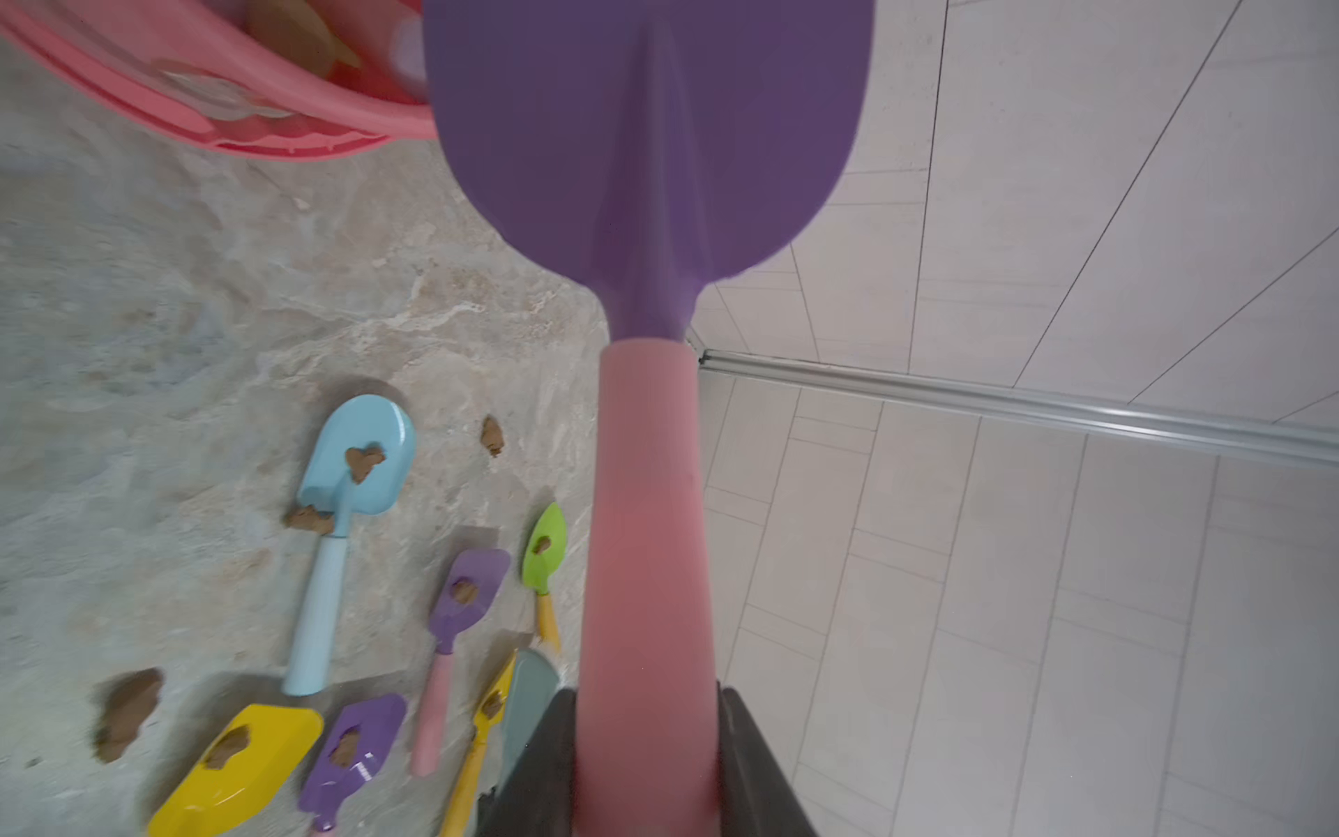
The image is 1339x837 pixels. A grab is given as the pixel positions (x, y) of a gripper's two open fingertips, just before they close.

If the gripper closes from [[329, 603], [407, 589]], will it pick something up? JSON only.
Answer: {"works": false, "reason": "finger_hits_object"}

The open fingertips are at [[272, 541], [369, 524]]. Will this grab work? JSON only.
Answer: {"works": false, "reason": "slips"}

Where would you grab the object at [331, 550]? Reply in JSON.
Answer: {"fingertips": [[282, 603], [349, 582]]}

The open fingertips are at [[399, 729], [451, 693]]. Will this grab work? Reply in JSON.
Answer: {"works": true}

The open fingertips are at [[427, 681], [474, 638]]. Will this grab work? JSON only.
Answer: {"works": false, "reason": "slips"}

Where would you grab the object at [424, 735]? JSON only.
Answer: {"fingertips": [[400, 736], [452, 688]]}

